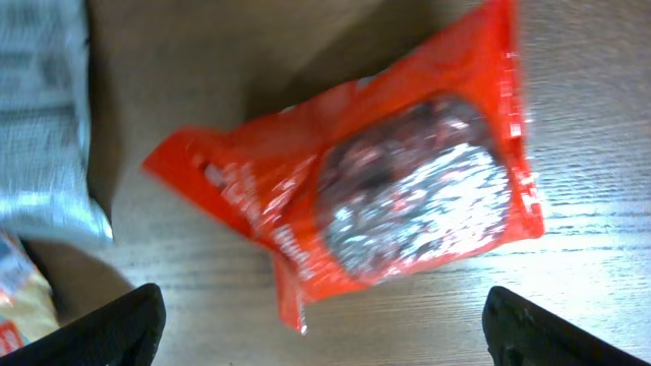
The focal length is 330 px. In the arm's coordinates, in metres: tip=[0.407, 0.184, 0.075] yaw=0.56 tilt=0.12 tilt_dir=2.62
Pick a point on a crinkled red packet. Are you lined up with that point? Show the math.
Crinkled red packet: pixel (371, 182)
Where the gripper would land: (328, 234)
Error right in the picture ≈ 0.017 m
Error up in the picture ≈ 0.023 m
Picture right, in the arm's axes = (cos(yaw), sin(yaw)) = (cos(0.56), sin(0.56)) = (0.847, 0.531)
Picture up, in the arm's axes = (-sin(yaw), cos(yaw)) = (-0.531, 0.847)
Move = error right · picture right + error up · picture up = 0.017 · (0.847, 0.531) + 0.023 · (-0.531, 0.847) = (0.002, 0.029) m
Target = tip + move = (0.407, 0.184) + (0.002, 0.029) = (0.409, 0.213) m
Length of the move = √(0.002² + 0.029²) = 0.029 m
Lined up (within 0.02 m)? 0.029 ≥ 0.02, so no
